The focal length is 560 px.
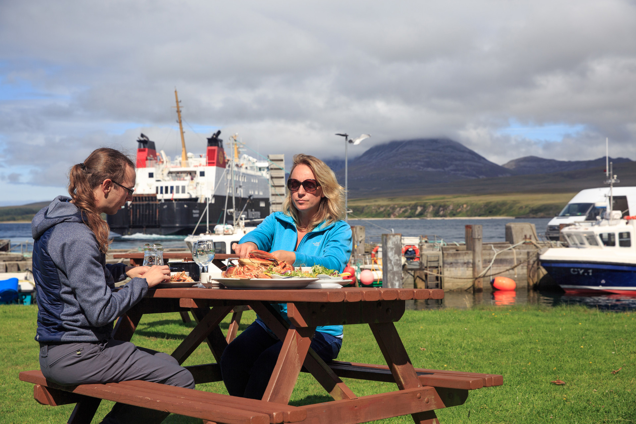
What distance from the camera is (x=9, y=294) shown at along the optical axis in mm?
13172

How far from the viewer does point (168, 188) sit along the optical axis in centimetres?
5384

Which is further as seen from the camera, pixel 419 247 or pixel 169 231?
pixel 169 231

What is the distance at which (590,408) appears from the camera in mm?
4277

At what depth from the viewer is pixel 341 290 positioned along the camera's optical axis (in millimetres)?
2486

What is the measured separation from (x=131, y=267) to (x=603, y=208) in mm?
28602

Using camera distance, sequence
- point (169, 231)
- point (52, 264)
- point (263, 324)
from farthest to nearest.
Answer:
point (169, 231)
point (263, 324)
point (52, 264)

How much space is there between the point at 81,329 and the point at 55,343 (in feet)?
0.50

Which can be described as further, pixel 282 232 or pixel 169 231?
pixel 169 231

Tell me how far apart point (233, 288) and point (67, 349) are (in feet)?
2.67

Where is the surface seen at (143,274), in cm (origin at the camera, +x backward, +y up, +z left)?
(-307, -34, 96)

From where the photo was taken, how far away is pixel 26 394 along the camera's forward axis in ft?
16.2

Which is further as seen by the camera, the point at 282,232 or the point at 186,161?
the point at 186,161

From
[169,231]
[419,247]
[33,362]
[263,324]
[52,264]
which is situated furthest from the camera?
[169,231]

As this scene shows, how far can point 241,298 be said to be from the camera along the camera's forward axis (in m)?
2.53

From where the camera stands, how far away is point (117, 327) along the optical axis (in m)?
3.67

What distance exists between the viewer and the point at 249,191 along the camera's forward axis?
2344 inches

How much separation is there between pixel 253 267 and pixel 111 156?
0.90 m

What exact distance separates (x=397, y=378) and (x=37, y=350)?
216 inches

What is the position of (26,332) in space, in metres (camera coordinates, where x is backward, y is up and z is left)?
(-8.05, -1.73, 4.19)

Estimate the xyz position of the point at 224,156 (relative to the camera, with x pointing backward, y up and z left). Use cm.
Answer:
(-5684, 564, 948)

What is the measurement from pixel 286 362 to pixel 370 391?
275cm

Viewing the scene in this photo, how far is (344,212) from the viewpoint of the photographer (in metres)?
3.70
